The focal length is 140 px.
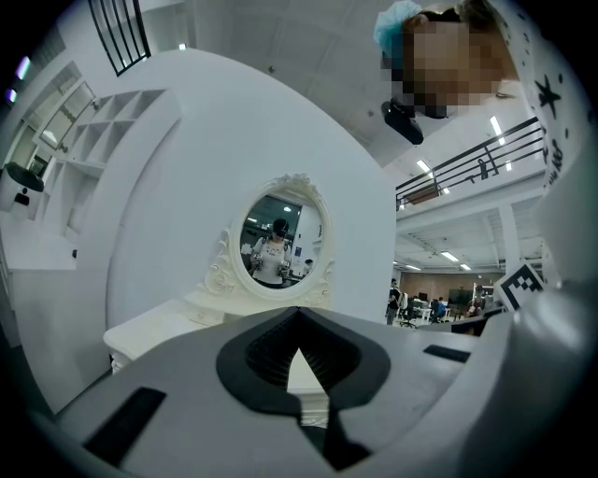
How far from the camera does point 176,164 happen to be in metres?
0.621

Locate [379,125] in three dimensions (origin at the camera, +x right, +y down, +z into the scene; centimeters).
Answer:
(273.0, -381.4, 356.7)

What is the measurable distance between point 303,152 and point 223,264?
2.762 feet

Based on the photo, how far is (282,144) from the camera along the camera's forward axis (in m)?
0.829

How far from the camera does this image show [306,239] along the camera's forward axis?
2.629 feet

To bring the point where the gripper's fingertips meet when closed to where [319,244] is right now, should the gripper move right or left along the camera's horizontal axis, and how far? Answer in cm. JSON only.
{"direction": "right", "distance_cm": 11.6}

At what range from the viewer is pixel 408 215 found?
2.863m

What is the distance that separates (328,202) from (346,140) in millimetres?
673

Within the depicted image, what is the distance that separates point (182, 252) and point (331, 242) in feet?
2.630

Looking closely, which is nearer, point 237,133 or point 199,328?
point 199,328

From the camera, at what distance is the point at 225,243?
63.3cm

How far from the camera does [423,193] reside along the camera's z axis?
2702 mm

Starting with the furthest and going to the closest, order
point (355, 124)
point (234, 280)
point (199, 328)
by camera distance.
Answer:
point (355, 124) → point (234, 280) → point (199, 328)

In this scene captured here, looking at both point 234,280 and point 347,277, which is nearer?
point 234,280

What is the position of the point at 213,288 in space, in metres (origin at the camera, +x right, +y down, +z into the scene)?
(-0.397, 0.234, 0.588)

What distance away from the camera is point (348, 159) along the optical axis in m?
0.990

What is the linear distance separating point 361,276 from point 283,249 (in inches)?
21.21

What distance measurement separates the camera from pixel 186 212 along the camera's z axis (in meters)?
0.618

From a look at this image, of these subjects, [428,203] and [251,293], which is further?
[428,203]

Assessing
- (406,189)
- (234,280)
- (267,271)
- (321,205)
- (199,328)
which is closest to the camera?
(199,328)

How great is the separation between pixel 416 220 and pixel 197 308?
3.844 m

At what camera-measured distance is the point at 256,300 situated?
0.640 metres

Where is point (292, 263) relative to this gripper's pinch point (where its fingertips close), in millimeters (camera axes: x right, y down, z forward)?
(-35, 79, 648)

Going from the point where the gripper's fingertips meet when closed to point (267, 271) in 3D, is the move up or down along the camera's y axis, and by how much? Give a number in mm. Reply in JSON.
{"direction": "down", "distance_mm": 111}

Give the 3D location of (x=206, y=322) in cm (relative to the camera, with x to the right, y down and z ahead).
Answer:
(-36.6, 33.5, 46.3)

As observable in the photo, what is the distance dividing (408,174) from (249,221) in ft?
20.873

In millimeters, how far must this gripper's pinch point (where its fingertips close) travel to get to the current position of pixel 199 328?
575
